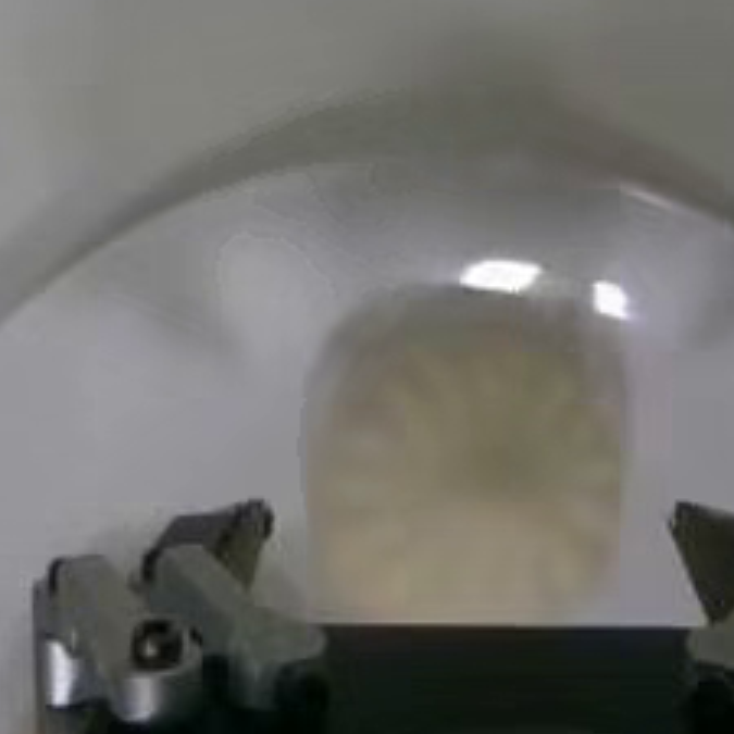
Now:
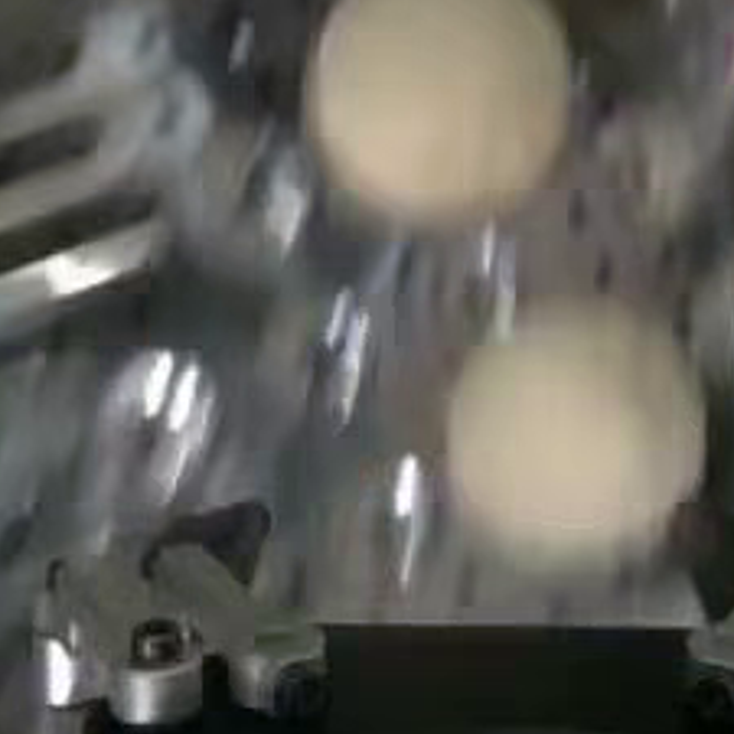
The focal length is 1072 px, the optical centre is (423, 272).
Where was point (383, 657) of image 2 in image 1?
on the gripper
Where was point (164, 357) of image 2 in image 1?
out of view
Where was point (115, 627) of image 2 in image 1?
on the gripper
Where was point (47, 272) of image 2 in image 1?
out of view
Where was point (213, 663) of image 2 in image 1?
on the gripper
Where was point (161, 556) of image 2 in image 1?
on the gripper
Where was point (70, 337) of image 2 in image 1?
out of view
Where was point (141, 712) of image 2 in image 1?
on the gripper
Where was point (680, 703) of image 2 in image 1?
on the gripper
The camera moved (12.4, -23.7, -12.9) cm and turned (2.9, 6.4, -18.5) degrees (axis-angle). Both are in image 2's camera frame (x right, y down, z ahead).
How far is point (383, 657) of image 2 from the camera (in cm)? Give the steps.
Same point in image 1: it moves with the camera, so can't triangulate
Depth by eye ≈ 15.3 cm
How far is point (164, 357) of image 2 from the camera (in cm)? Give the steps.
Same point in image 1: out of view, so can't triangulate
Depth by eye ≈ 29.5 cm
